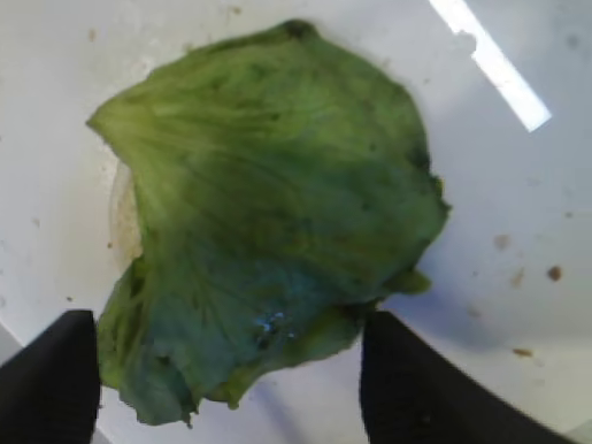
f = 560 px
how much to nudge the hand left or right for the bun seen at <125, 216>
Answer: Left by 33 mm.
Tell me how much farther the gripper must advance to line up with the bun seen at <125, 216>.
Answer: 65 mm.
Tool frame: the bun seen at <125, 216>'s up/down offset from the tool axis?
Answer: Up by 4 mm.
